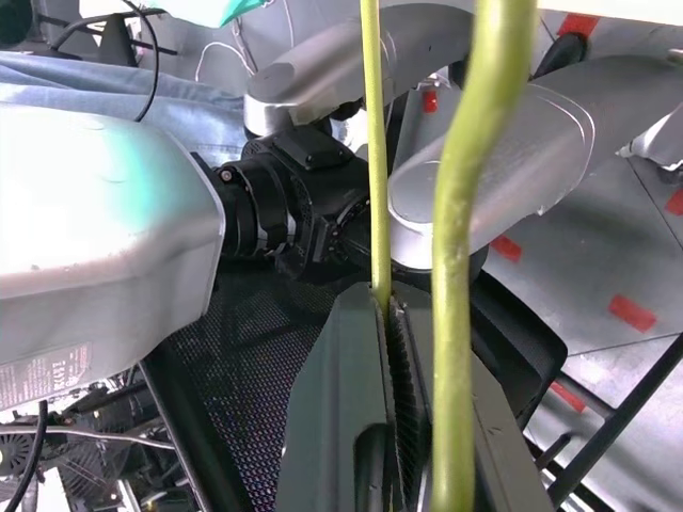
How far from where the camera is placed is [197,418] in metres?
0.302

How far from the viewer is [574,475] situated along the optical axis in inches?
21.56

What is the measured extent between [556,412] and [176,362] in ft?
2.995

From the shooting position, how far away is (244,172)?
259 mm

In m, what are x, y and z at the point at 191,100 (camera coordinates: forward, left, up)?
(0.966, 0.339, 0.359)

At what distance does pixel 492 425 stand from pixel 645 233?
88.5 centimetres

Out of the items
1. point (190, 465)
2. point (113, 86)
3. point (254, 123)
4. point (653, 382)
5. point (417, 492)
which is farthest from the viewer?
point (113, 86)

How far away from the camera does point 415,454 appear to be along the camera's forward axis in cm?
6.5

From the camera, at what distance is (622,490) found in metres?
0.909

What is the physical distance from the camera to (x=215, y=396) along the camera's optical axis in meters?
0.328

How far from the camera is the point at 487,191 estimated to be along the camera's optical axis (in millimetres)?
306

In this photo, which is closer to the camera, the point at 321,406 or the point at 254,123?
the point at 321,406

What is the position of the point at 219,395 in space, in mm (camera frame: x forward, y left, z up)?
(331, 94, -111)

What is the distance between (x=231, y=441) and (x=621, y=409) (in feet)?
1.912

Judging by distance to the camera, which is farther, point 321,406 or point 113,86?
point 113,86

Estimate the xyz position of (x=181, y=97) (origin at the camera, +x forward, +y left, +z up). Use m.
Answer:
(0.988, 0.370, 0.375)

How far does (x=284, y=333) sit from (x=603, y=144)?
32.5 cm

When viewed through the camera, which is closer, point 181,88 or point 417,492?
point 417,492

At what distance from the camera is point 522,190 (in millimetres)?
318

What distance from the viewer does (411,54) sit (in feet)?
1.573

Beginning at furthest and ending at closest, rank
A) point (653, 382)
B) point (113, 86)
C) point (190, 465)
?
point (113, 86) > point (653, 382) > point (190, 465)

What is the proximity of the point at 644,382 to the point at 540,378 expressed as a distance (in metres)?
0.235

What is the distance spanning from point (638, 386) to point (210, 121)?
958mm
